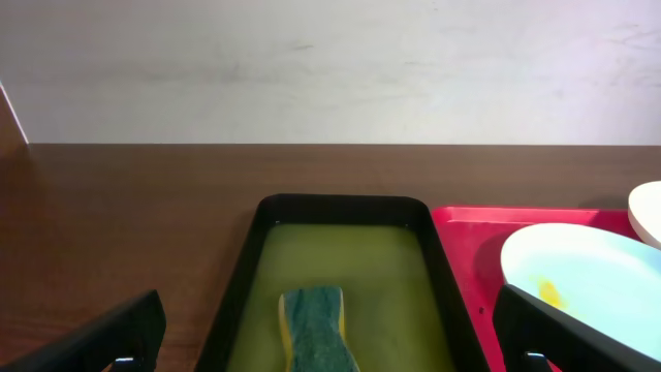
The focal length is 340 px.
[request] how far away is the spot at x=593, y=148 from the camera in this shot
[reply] approx. 62.5 centimetres
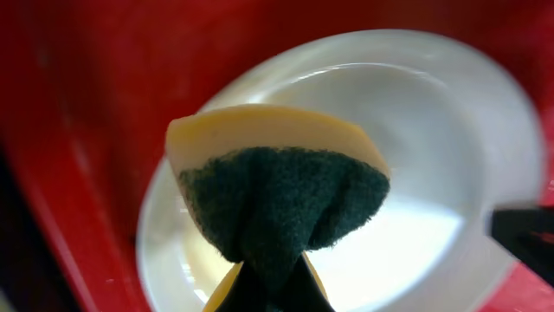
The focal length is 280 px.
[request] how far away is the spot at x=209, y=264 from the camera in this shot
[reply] approx. 14.2 centimetres
